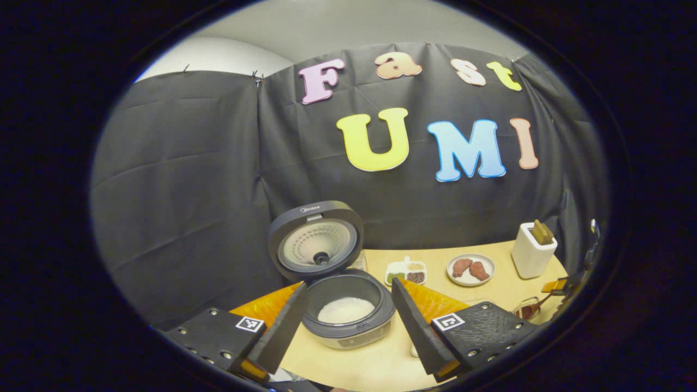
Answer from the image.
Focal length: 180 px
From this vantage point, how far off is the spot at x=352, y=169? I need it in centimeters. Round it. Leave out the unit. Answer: 85
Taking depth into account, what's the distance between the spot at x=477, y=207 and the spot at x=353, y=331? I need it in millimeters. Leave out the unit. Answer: 827
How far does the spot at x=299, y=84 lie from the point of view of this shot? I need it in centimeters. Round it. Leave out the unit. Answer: 81
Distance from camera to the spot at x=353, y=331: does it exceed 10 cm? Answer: yes
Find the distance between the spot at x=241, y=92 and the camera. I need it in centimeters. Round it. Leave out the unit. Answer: 82
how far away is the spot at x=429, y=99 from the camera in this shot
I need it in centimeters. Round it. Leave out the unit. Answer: 65
